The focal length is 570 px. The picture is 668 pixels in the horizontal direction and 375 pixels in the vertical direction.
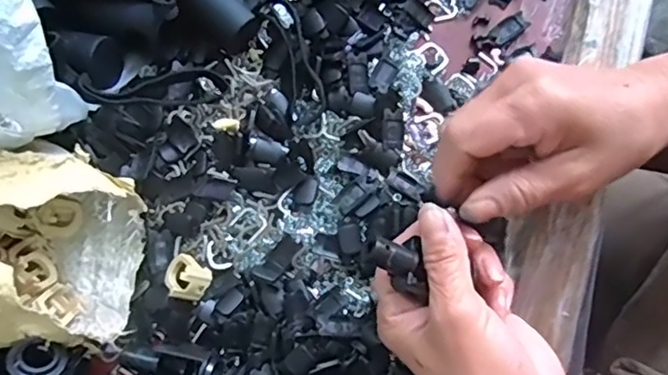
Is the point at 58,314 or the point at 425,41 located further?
the point at 425,41

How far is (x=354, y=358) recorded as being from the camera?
0.31 metres

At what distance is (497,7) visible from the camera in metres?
0.36

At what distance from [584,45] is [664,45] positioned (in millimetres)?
313

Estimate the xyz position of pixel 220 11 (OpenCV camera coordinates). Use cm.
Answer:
(-6.9, -10.7, 34.8)

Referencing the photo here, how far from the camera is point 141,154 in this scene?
1.129 feet

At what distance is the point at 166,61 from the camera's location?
358mm

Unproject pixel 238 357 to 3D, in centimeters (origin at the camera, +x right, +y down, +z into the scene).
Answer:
(-5.4, 9.6, 32.4)

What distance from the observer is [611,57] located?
0.34 m

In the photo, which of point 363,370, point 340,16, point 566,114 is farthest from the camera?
point 340,16

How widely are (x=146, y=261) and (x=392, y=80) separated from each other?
179mm

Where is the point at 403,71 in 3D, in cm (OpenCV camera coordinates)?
(4.2, -7.0, 34.9)

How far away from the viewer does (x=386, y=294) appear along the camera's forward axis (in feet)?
0.89

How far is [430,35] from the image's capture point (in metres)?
0.36

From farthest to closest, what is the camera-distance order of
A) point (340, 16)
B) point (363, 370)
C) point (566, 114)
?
point (340, 16) > point (363, 370) > point (566, 114)

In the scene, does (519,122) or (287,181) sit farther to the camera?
(287,181)

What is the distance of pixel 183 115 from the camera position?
0.35 meters

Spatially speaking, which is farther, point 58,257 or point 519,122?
point 58,257

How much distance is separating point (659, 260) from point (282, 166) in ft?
0.91

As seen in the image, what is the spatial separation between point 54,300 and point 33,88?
0.12 m

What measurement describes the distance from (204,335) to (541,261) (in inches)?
7.69

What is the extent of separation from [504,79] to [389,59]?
102 millimetres

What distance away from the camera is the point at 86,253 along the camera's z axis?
0.33 meters
